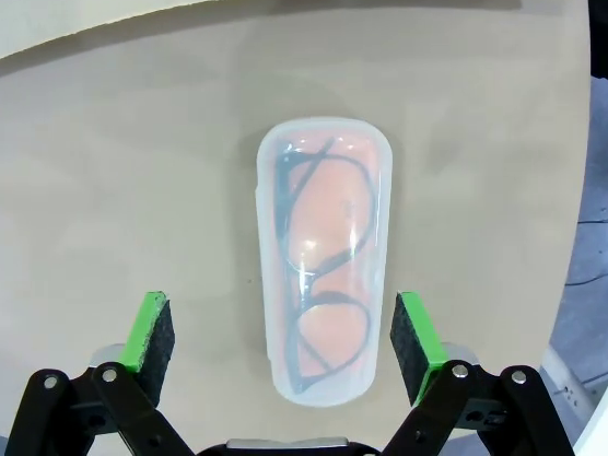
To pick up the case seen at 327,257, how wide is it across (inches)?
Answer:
That'd be about 2.7 inches.
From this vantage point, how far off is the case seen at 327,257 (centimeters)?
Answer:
About 21.5 centimeters from the camera.
